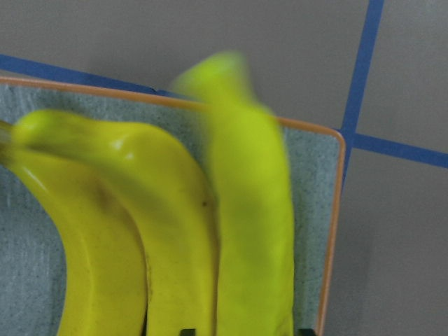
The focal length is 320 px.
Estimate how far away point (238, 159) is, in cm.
13.1
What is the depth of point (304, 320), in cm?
16.8
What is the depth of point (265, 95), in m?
0.221
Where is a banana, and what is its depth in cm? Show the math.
Position in the image: (155, 178)
Opposite edges: (79, 115), (215, 311)
Apparent span = √((215 - 79)² + (311 - 115)²) = 239 px
True span ≈ 10.3 cm
Distance from the camera = focal length · true span / apparent span = 320 · 10.3 / 239 = 13.8 cm
